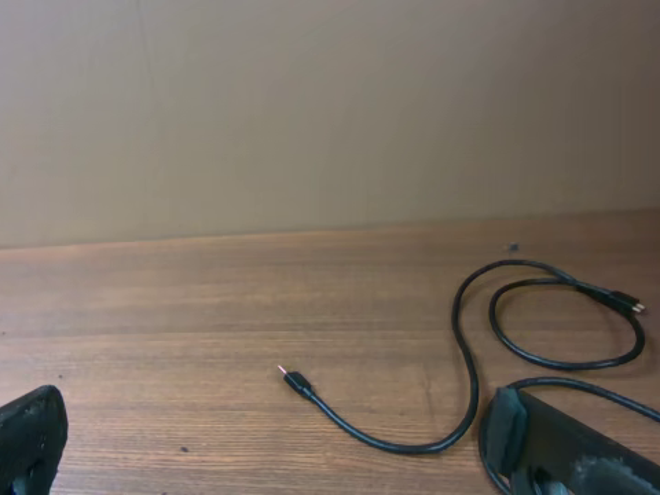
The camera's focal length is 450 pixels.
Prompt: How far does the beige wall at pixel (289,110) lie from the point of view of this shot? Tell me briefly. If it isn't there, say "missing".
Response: 567 mm from the camera.

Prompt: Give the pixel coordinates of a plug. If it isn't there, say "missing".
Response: (292,378)

